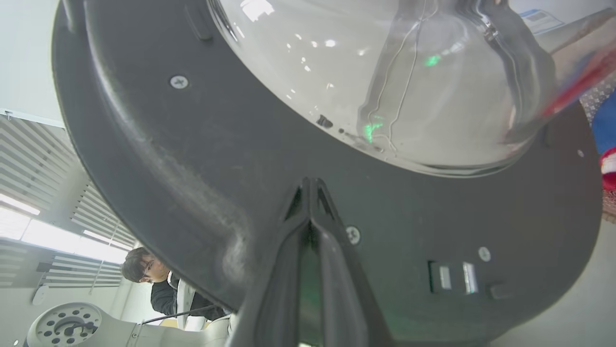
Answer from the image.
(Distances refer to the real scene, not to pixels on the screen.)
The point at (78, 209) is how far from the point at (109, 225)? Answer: 0.57 meters.
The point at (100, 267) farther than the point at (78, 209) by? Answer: 0.43 meters.
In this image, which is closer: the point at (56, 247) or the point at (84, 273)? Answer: The point at (56, 247).
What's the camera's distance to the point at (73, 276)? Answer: 2.61 meters.
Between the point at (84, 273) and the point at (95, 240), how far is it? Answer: 0.41 meters.
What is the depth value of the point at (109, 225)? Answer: 3.05 meters.
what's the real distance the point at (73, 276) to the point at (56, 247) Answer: 0.49 meters.
